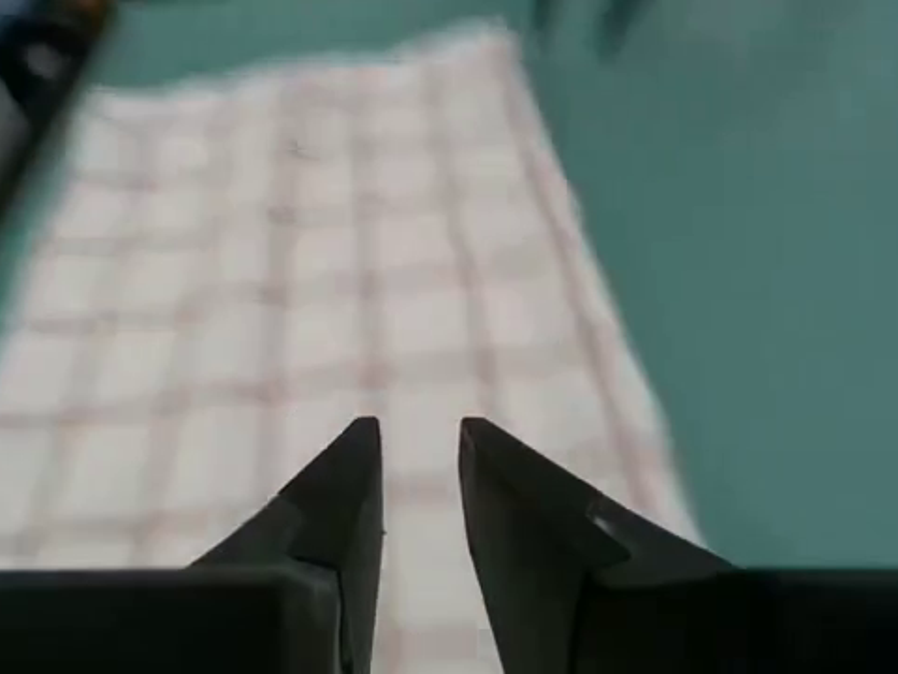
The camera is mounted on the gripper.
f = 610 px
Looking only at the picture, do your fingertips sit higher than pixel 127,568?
Yes.
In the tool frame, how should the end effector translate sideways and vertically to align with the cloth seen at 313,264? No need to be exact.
Left: 0.04 meters, down: 0.03 meters.
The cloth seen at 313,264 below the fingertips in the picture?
No.
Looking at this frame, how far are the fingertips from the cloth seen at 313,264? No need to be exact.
About 0.28 meters.
